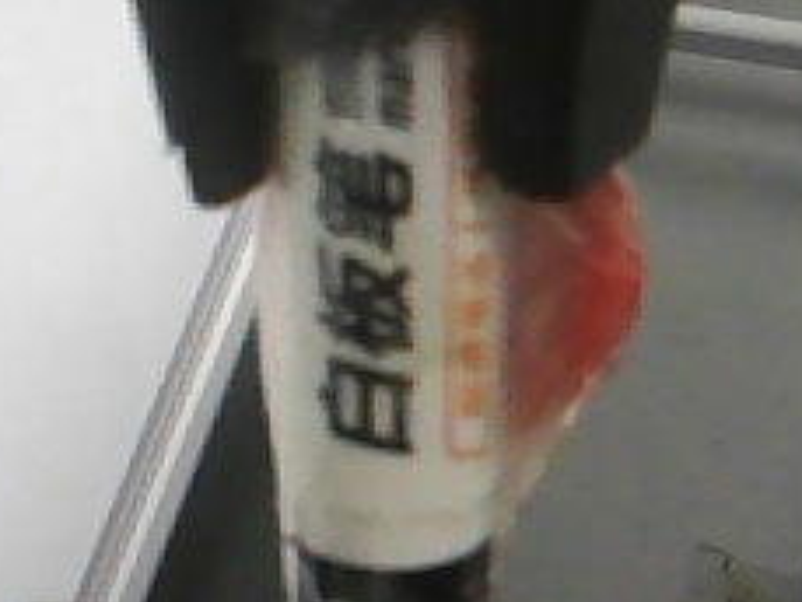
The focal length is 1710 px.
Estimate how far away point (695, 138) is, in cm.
125.9
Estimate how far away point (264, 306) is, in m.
0.10
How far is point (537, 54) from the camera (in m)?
0.09
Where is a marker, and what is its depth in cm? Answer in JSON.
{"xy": [386, 215], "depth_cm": 9.8}
